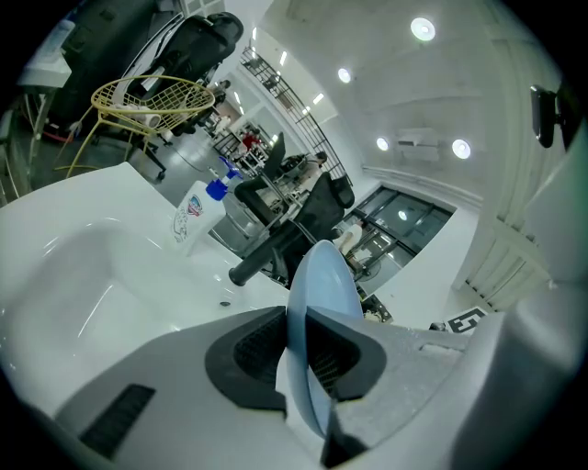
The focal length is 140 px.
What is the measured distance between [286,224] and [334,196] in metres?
0.926

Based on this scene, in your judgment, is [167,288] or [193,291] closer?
[167,288]

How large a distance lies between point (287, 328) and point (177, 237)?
0.216 metres

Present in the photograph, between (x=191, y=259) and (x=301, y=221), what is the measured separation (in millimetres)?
771

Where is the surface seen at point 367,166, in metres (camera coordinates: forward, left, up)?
(5.382, -3.396, 3.157)

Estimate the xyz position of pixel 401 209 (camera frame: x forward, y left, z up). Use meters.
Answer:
(4.077, -3.842, 0.953)

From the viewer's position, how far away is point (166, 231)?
197 millimetres

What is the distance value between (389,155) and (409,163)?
87.3cm

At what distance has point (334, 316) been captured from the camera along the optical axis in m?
0.085

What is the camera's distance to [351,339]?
0.196ft

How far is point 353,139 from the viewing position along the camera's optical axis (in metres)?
4.930

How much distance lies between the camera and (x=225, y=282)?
25.8 cm

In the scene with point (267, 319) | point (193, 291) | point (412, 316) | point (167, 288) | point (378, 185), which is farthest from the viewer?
point (378, 185)

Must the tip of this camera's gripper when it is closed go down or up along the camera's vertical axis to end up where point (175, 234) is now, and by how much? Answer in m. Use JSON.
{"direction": "up", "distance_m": 0.057}

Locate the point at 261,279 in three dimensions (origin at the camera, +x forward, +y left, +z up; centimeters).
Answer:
(36.2, 8.3, -11.6)

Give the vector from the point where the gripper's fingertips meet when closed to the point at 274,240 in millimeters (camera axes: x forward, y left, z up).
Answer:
(149, 41, 47)

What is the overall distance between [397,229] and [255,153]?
5449mm

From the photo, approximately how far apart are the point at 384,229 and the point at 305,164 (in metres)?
3.634

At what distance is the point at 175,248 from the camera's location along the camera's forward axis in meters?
0.194

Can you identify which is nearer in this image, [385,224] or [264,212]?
[264,212]

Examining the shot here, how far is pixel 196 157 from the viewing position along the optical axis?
179.8 cm

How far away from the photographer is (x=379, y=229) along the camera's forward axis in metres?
4.224

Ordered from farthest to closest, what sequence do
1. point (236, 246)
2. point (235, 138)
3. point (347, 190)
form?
point (235, 138), point (236, 246), point (347, 190)

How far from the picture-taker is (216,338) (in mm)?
56

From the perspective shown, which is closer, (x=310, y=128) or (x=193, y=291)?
(x=193, y=291)

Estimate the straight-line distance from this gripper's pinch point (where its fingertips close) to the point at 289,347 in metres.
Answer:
0.039

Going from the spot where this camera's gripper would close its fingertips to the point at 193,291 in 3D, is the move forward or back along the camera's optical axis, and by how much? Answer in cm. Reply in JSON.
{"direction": "forward", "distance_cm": 8.6}
